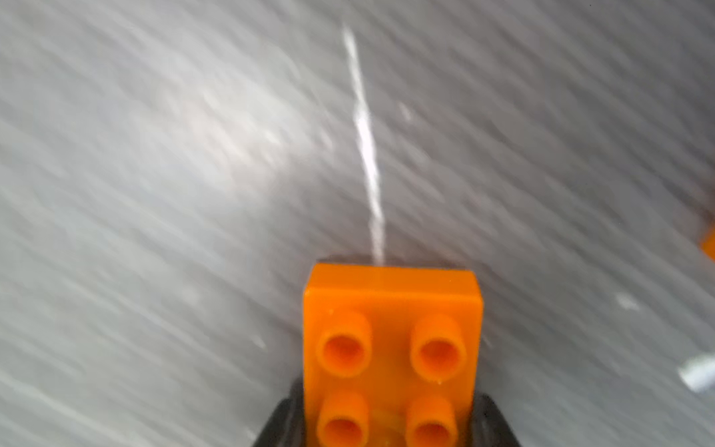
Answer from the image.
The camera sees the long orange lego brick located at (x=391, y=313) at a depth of eight centimetres.
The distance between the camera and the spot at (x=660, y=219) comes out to eight centimetres.
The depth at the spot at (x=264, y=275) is nine centimetres.
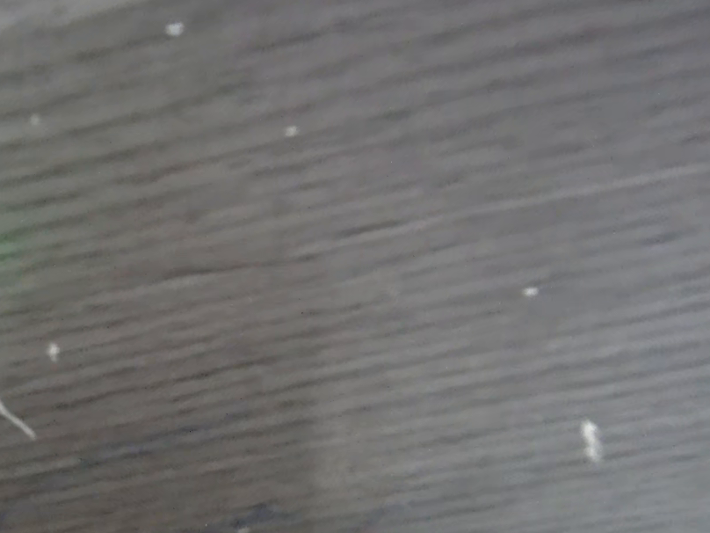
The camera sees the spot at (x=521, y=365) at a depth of nine centimetres.
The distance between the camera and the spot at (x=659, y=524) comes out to ten centimetres.
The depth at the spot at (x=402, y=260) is eight centimetres.
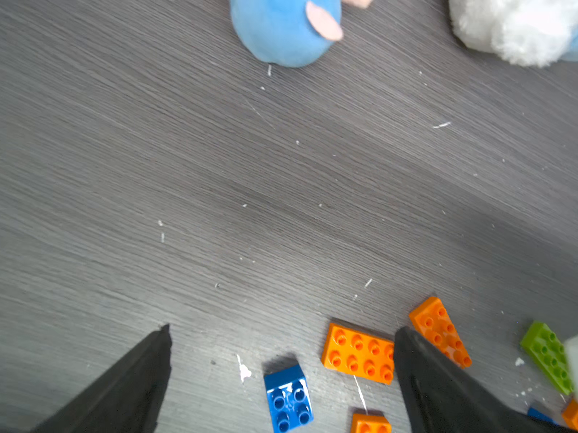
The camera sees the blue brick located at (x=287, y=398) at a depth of nineteen centimetres.
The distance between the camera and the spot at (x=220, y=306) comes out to nineteen centimetres.
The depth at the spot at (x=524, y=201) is twenty-eight centimetres.
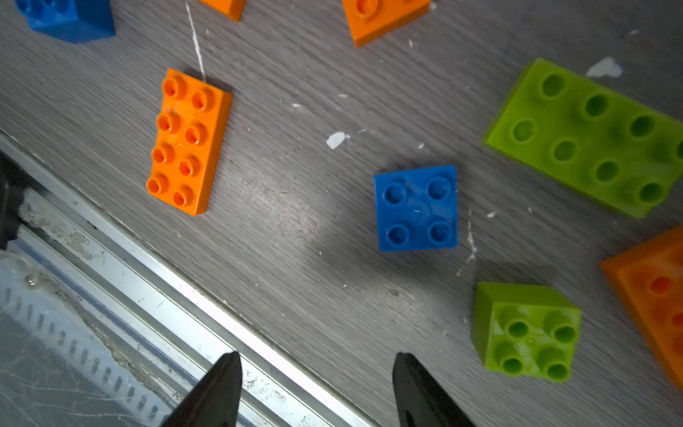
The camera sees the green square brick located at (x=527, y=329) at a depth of ten centimetres.
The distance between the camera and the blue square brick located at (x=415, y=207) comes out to eleven centimetres.
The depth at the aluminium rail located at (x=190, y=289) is sixteen centimetres.
